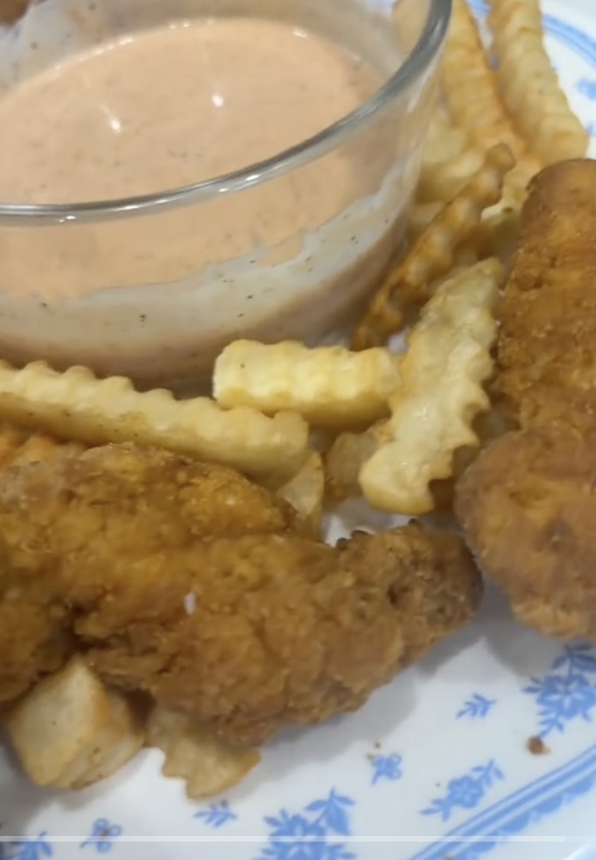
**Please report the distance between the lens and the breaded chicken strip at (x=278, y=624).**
About 25.0 cm

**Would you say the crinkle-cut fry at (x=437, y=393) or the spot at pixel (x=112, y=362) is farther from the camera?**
The spot at pixel (x=112, y=362)

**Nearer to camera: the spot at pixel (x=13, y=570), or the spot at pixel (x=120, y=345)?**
The spot at pixel (x=13, y=570)

